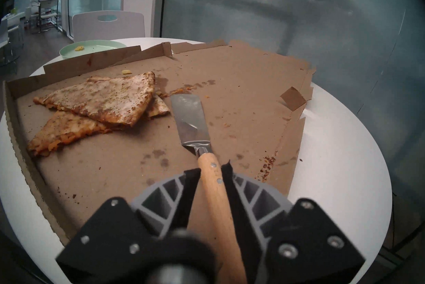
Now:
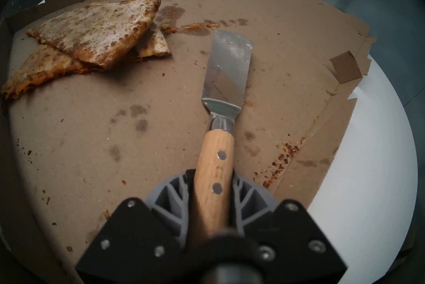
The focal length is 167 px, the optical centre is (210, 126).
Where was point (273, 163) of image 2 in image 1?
[261, 170]
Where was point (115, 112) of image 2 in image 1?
[142, 156]
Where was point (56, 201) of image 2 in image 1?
hidden
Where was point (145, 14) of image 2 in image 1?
[149, 86]
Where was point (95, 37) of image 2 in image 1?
[115, 104]
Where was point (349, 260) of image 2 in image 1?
[342, 226]
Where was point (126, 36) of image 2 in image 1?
[141, 102]
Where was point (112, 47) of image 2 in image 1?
[134, 110]
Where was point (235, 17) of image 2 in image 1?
[205, 79]
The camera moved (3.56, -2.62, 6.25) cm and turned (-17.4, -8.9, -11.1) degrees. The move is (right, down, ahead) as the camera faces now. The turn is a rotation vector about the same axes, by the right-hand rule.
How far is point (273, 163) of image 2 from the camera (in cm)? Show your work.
In image 1: (261, 170)
Lens distortion: small
Corrected for the turn = (261, 170) rotated by (17.4, 8.9, 11.1) degrees = (283, 131)
Disparity in y = 131 - 163 = -32 px
Pixels from centre = 131 - 126 = 5 px
Depth = (focal length * move down - pixels from centre * move ahead) / disparity = (167 * (-2.62) - 5 * 6.25) / (-32) = (-437.54 - 31.25) / (-32) = -468.79 / (-32) = 14.6 cm
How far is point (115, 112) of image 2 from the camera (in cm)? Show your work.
In image 1: (142, 156)
Lens distortion: small
Corrected for the turn = (142, 156) rotated by (17.4, 8.9, 11.1) degrees = (171, 94)
Disparity in x = 171 - 115 = 56 px
Pixels from centre = 171 - 210 = -39 px
Depth = (focal length * move right - pixels from centre * move ahead) / disparity = (167 * 3.56 - (-39) * 6.25) / 56 = (594.52 - (-243.75)) / 56 = 838.27 / 56 = 15.0 cm
